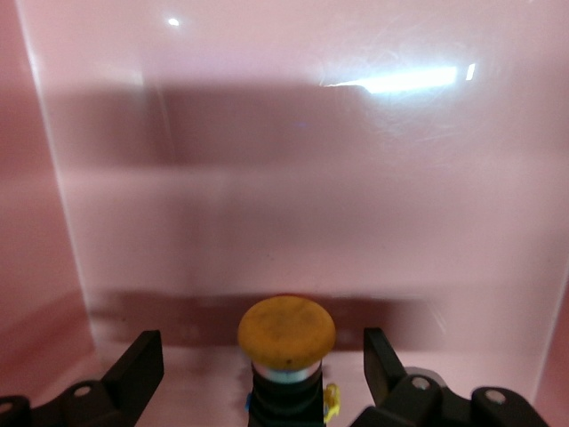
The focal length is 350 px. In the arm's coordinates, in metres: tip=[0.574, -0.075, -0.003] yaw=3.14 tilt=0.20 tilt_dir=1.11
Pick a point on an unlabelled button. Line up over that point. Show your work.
Unlabelled button: pixel (286, 342)
Going straight down, the gripper lands at: (264, 340)
Gap right in the image ≈ 0.013 m
Gap up in the image ≈ 0.018 m
Image right, in the arm's axes = (cos(yaw), sin(yaw)) = (cos(3.14), sin(3.14)) = (-1.000, 0.002)
Image up, in the arm's axes = (-sin(yaw), cos(yaw)) = (-0.002, -1.000)
Move = gap right × image right + gap up × image up = 0.013 × (-1.000, 0.002) + 0.018 × (-0.002, -1.000) = (-0.013, -0.018) m
Target = tip + move = (0.574, -0.075) + (-0.013, -0.018) = (0.561, -0.093) m
Length of the move = √((-0.013)² + (-0.018)²) = 0.022 m
Lined up before moving (within 0.02 m)? 0.022 ≥ 0.02, so no
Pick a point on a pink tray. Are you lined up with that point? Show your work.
Pink tray: pixel (284, 134)
Going straight down, the gripper lands at: (264, 340)
Gap right in the image ≈ 0.011 m
Gap up in the image ≈ 0.096 m
Image right, in the arm's axes = (cos(yaw), sin(yaw)) = (cos(3.14), sin(3.14)) = (-1.000, 0.002)
Image up, in the arm's axes = (-sin(yaw), cos(yaw)) = (-0.002, -1.000)
Move = gap right × image right + gap up × image up = 0.011 × (-1.000, 0.002) + 0.096 × (-0.002, -1.000) = (-0.011, -0.096) m
Target = tip + move = (0.574, -0.075) + (-0.011, -0.096) = (0.563, -0.171) m
Length of the move = √((-0.011)² + (-0.096)²) = 0.097 m
Lined up (within 0.02 m)? 0.097 ≥ 0.02, so no
